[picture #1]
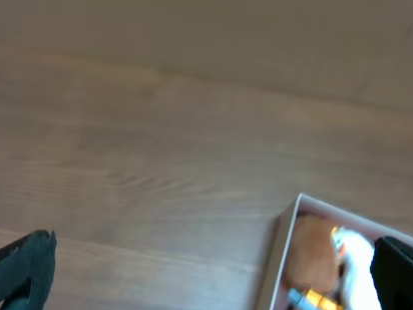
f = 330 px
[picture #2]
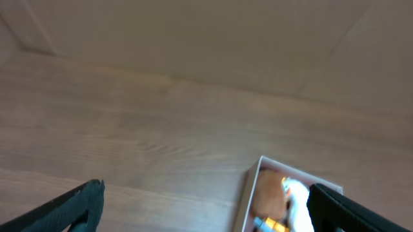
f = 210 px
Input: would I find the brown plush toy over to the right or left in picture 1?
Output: Right.
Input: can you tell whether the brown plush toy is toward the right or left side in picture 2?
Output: Right.
